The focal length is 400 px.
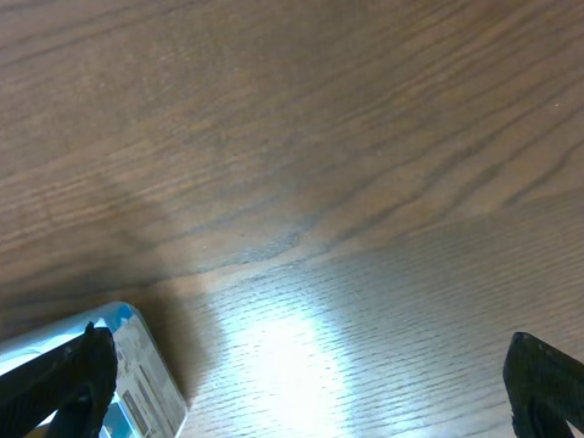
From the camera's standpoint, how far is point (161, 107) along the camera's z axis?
0.884 ft

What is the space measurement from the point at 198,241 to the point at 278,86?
0.12m

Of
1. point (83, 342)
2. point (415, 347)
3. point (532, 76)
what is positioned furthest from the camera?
point (415, 347)

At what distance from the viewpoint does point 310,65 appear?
0.832 feet

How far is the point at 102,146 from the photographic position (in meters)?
0.28

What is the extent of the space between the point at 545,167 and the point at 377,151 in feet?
0.36

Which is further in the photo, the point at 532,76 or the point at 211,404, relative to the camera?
the point at 211,404

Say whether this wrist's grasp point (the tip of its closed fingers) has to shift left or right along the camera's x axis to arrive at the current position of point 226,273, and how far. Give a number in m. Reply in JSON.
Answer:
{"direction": "left", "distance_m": 0.051}

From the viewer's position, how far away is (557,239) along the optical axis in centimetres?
25.9

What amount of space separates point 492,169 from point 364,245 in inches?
3.87

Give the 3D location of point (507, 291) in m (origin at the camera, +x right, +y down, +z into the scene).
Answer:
(0.152, 0.051, 0.270)

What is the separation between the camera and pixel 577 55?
0.23 m

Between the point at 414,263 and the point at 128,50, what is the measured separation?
0.24m

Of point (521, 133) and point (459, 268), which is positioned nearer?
point (521, 133)

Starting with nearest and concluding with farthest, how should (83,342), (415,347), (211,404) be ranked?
1. (83,342)
2. (415,347)
3. (211,404)

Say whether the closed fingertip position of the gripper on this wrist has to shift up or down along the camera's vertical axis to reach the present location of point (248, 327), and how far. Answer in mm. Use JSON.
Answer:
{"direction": "down", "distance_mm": 47}

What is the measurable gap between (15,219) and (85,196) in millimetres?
59

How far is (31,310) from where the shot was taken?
31.2cm

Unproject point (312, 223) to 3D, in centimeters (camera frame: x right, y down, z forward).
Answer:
(1.4, 0.3, 27.5)

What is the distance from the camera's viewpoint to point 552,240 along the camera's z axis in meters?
0.26

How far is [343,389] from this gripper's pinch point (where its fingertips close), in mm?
228

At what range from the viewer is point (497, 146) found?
25.1cm

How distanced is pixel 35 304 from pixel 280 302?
190 millimetres

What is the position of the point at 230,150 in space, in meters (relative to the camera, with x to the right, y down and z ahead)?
(-0.041, -0.047, 0.270)

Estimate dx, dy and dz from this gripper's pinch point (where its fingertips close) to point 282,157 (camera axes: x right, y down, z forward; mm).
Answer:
(-10, -76, 173)

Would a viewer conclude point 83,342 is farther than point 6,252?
No

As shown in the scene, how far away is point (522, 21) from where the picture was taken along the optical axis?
0.23 meters
